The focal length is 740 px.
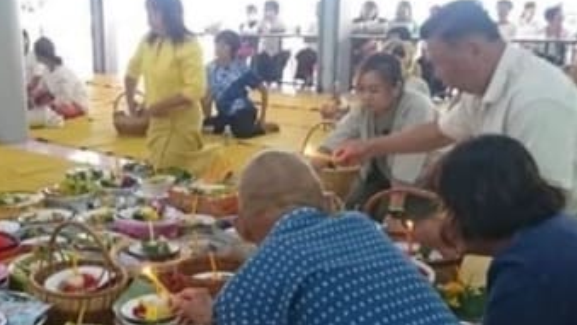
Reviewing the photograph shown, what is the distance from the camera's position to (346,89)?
30.8 ft

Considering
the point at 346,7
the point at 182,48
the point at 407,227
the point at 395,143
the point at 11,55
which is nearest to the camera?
the point at 407,227

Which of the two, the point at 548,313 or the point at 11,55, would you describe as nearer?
the point at 548,313

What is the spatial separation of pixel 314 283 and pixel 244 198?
27 cm

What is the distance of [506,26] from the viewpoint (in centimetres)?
947

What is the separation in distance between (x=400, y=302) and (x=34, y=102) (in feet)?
21.0

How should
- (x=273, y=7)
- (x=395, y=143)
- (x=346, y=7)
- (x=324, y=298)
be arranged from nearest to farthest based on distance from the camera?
1. (x=324, y=298)
2. (x=395, y=143)
3. (x=346, y=7)
4. (x=273, y=7)

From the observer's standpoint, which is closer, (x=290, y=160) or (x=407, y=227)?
(x=290, y=160)

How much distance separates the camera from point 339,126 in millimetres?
3671

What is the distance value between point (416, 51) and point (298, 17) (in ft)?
26.0

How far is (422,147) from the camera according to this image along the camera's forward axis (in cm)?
298

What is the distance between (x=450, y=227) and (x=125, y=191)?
250cm

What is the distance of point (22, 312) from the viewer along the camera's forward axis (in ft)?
7.51

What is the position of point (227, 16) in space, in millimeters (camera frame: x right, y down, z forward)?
(-1364, -3225, 16341)

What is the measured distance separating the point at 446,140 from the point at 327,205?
1.62m

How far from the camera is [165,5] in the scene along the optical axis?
3.78m

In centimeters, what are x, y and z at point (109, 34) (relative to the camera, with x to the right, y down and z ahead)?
(-276, -198, 1126)

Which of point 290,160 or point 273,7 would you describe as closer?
point 290,160

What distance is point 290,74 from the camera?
10.9 meters

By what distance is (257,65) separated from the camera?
9.78 meters

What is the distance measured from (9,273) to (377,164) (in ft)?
5.85

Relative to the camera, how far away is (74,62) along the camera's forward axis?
12814 millimetres

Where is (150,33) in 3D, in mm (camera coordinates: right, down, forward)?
(-756, -709, 4010)
